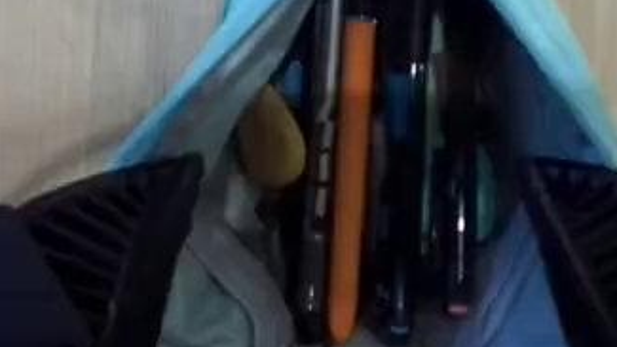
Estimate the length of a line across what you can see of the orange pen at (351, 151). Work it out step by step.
Physical size ≈ 11.1 cm
Edge pixels: (340, 342), (359, 21)
Apparent size = √((359 − 340)² + (342 − 21)²) = 322 px
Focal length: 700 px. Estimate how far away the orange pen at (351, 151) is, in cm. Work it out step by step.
Depth = focal length × physical size ÷ apparent size = 700 × 11.1 ÷ 322 = 24.1 cm
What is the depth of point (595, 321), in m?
0.152
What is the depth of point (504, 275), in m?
0.237
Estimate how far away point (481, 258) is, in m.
0.242
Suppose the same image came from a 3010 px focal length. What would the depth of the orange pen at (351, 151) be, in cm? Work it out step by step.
Depth = focal length × physical size ÷ apparent size = 3010 × 11.1 ÷ 322 = 103.8 cm
